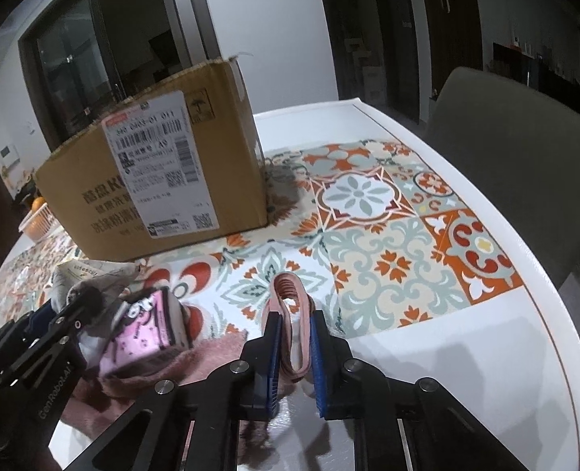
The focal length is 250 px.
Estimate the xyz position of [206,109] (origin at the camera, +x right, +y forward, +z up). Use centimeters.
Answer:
(-5.7, 15.0, 8.8)

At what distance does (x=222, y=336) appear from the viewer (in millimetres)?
150

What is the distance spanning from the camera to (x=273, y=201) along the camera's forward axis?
0.261m

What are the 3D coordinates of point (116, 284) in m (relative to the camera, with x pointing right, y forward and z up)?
(-0.127, 0.146, -0.033)

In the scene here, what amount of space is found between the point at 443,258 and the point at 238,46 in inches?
55.13

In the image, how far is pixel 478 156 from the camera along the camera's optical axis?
10.40 inches

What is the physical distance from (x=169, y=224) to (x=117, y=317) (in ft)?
0.324

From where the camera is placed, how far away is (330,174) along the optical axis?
0.924 feet

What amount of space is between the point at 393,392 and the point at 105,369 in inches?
6.88

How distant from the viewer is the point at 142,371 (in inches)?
4.84

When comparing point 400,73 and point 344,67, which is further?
point 344,67

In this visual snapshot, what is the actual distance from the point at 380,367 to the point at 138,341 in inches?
5.95

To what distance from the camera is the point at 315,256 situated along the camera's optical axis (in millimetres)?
192

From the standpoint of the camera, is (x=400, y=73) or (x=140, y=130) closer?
(x=140, y=130)

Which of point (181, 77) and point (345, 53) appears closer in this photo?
point (181, 77)

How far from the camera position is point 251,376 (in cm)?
6.9

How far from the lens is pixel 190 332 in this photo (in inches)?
6.32
